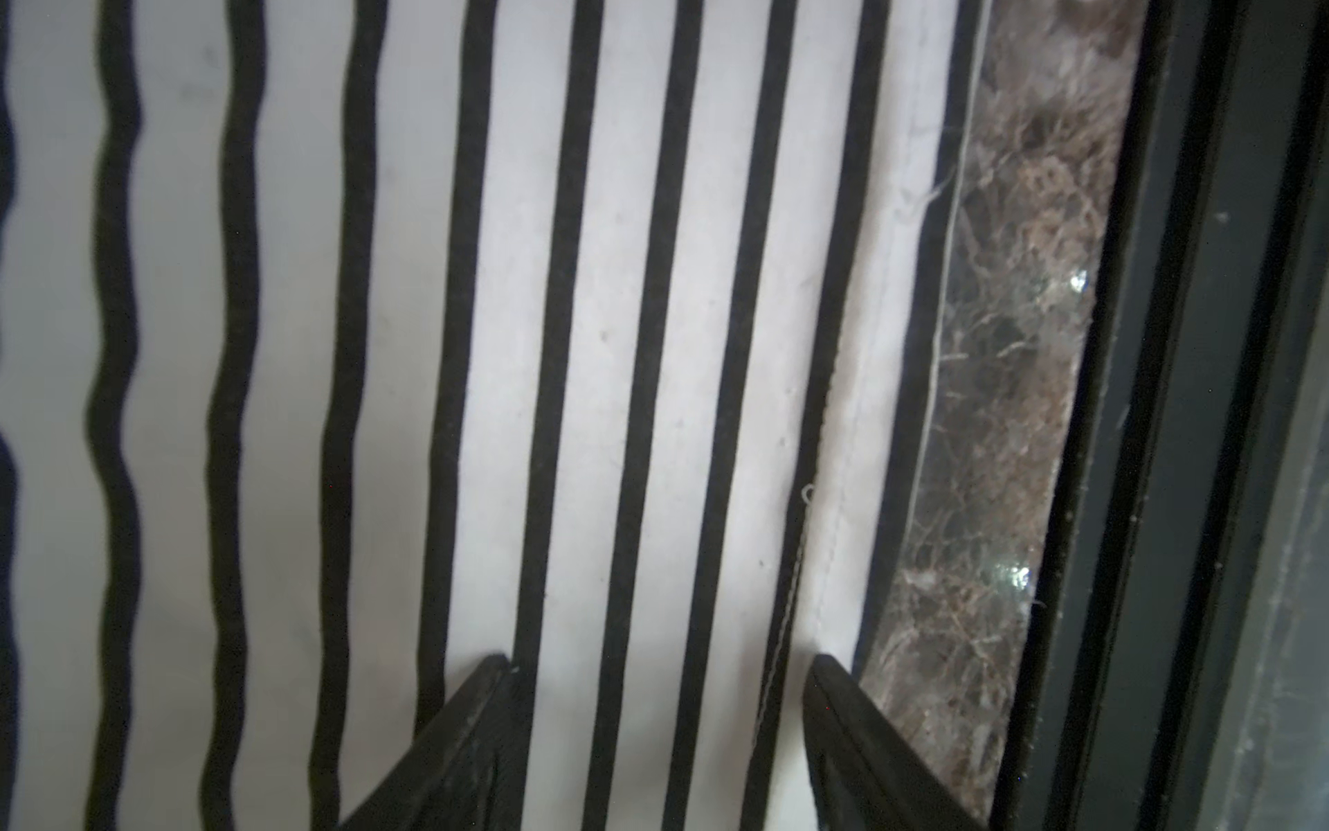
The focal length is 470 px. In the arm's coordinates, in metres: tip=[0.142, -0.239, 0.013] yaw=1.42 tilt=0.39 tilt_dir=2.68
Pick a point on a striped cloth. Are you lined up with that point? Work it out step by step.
Striped cloth: at (473, 296)
Where the gripper would land: (656, 662)
Error right in the picture ≈ -0.035 m
Error up in the picture ≈ 0.072 m
Picture right, in the arm's axes = (cos(yaw), sin(yaw)) = (cos(1.42), sin(1.42)) = (0.150, 0.989)
Picture up, in the arm's axes = (-sin(yaw), cos(yaw)) = (-0.989, 0.150)
Move = error right × picture right + error up × picture up = -0.035 × (0.150, 0.989) + 0.072 × (-0.989, 0.150) = (-0.076, -0.024) m
New position = tip + move = (0.142, -0.239) + (-0.076, -0.024) = (0.066, -0.263) m
Length of the move = √((-0.076)² + (-0.024)²) = 0.080 m
Lined up (within 0.02 m)? 0.080 ≥ 0.02, so no
